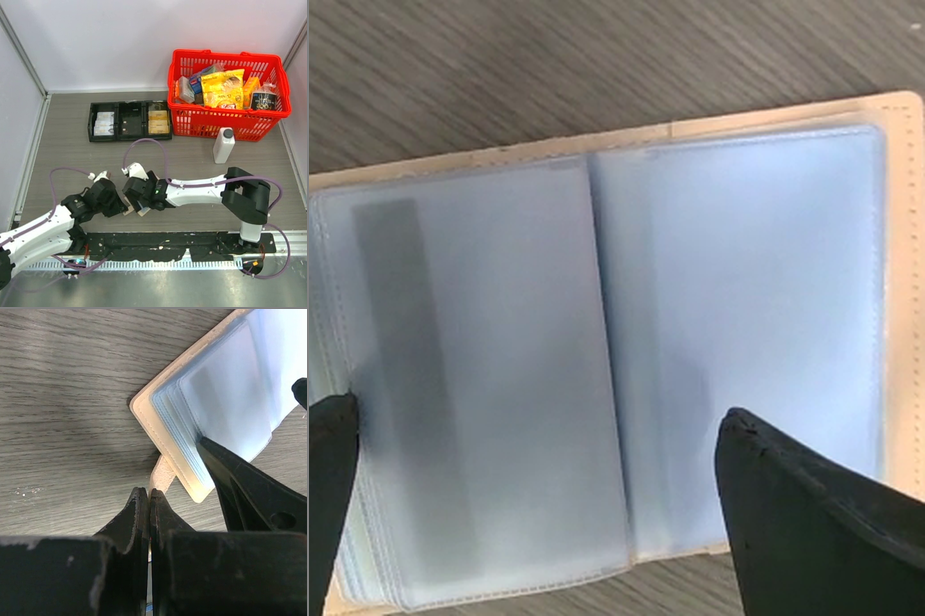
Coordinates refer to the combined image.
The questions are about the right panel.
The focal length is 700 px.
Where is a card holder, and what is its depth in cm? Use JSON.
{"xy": [740, 268], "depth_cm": 15.2}
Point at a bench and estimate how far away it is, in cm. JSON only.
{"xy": [509, 18], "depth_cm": 14.5}
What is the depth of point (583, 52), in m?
0.148
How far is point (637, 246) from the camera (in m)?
0.149
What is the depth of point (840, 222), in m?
0.152
